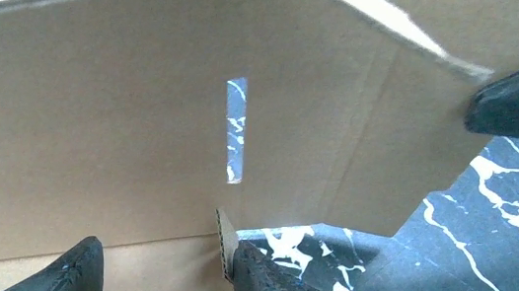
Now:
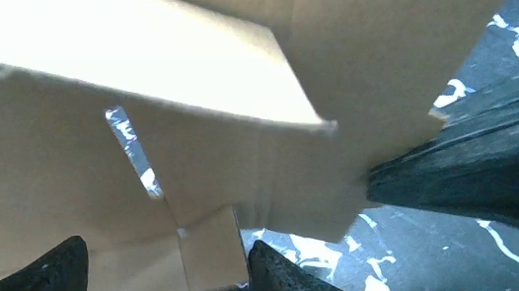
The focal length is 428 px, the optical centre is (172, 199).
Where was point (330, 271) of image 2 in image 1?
[299, 273]
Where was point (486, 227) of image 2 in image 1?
[462, 248]
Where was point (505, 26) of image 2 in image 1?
hidden
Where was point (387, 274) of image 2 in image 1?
[355, 282]
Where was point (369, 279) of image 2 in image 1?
[336, 285]
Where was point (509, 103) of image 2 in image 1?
moved
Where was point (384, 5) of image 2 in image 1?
moved
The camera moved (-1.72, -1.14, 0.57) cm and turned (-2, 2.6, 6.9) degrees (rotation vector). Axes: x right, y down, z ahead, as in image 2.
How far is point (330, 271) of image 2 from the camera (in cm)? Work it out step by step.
Match in image 1: (299, 273)
Lens distortion: small
Corrected for the turn = (299, 273) rotated by (2, -2.6, -6.9) degrees = (285, 243)
Shift in x = 285 - 330 = -45 px
Pixels from centre = 285 - 172 = 113 px
Depth = (focal length * move right - pixels from centre * move ahead) / shift = (428 * (-1.72) - 113 * 0.57) / (-45) = (-736.16 - 64.41) / (-45) = -800.57 / (-45) = 17.8 cm
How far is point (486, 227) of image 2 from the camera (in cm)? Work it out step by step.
Match in image 1: (462, 248)
Lens distortion: small
Corrected for the turn = (462, 248) rotated by (2, -2.6, -6.9) degrees = (437, 199)
Shift in x = 437 - 486 = -49 px
Pixels from centre = 437 - 172 = 265 px
Depth = (focal length * move right - pixels from centre * move ahead) / shift = (428 * (-1.72) - 265 * 0.57) / (-49) = (-736.16 - 151.05) / (-49) = -887.21 / (-49) = 18.1 cm
